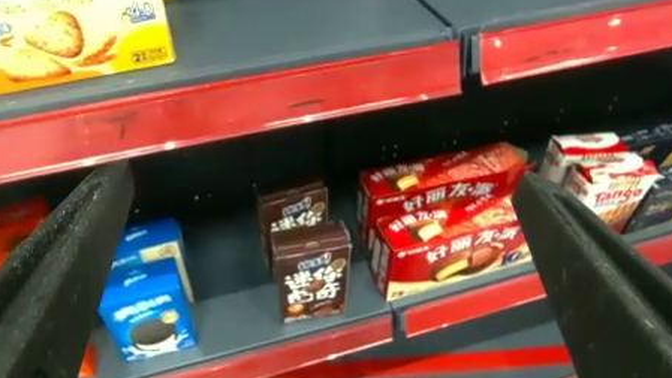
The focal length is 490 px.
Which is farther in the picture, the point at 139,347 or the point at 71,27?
the point at 139,347

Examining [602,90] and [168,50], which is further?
[602,90]

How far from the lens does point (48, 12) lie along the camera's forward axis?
1.003 ft

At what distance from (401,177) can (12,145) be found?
0.511 meters

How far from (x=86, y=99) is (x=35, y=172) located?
6.3cm

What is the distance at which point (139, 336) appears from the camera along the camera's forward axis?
574 millimetres

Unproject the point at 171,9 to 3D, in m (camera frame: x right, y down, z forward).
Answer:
(-0.142, -0.154, 0.423)

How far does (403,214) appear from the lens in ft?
2.214

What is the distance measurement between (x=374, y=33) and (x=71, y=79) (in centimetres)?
22.6

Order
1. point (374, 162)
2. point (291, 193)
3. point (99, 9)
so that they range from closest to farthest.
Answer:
1. point (99, 9)
2. point (291, 193)
3. point (374, 162)

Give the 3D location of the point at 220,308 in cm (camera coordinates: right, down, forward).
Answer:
(-16.0, 16.5, 67.1)

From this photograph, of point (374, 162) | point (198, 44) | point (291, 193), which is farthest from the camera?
point (374, 162)

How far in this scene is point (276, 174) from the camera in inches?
32.39

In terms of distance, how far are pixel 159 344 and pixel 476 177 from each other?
0.488 meters

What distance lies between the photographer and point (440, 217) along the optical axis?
26.45 inches

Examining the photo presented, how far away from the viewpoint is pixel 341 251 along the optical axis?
0.587 metres

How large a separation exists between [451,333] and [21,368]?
110.8cm

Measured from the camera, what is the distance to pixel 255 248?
0.749 meters

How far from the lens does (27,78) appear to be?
0.326 m

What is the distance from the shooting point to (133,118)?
33.5cm

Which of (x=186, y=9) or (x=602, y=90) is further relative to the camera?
(x=602, y=90)

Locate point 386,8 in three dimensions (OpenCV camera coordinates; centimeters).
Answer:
(4.0, -15.0, 42.9)

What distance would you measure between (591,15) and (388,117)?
0.411 meters
